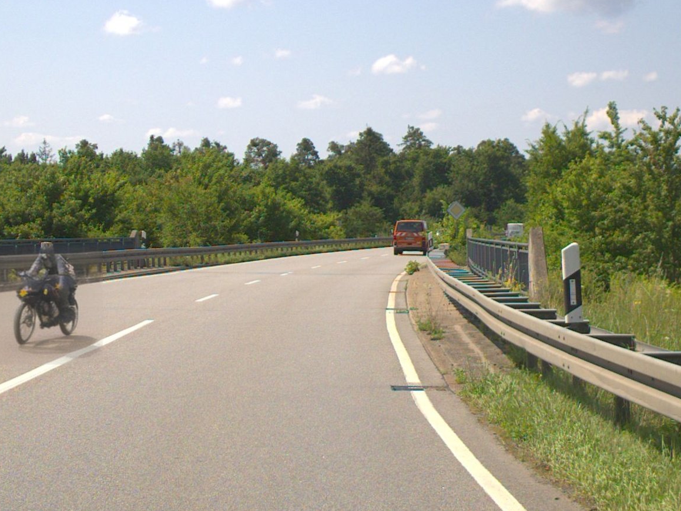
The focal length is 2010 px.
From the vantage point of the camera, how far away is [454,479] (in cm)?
1217

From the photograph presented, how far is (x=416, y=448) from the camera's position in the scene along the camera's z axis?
13.8 m

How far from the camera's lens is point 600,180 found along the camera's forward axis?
77879 millimetres

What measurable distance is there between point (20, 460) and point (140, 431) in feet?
6.65

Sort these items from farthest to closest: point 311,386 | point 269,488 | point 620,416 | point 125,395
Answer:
point 311,386 → point 125,395 → point 620,416 → point 269,488

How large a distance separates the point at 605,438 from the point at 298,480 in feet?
6.84

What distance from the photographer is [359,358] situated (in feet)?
73.9

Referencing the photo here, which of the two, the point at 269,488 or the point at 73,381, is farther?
the point at 73,381

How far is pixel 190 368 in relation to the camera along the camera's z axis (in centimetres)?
2101

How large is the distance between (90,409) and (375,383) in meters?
3.76

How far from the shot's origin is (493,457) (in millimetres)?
13300

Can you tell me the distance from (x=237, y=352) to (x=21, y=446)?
9919 millimetres

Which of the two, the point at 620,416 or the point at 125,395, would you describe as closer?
the point at 620,416

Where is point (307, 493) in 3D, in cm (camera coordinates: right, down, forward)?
(-19, 135, 1150)

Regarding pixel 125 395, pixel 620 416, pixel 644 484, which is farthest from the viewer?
pixel 125 395

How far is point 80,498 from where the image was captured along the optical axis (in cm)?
1110

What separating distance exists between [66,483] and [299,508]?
65.2 inches

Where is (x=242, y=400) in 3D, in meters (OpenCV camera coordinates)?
(-0.84, 1.24, 17.37)

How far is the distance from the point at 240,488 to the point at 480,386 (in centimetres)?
600

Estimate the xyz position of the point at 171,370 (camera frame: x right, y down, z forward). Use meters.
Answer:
(-1.71, 1.16, 20.32)

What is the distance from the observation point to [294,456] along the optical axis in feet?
43.2

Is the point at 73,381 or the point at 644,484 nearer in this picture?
the point at 644,484

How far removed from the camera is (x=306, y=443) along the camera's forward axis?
14.0 meters
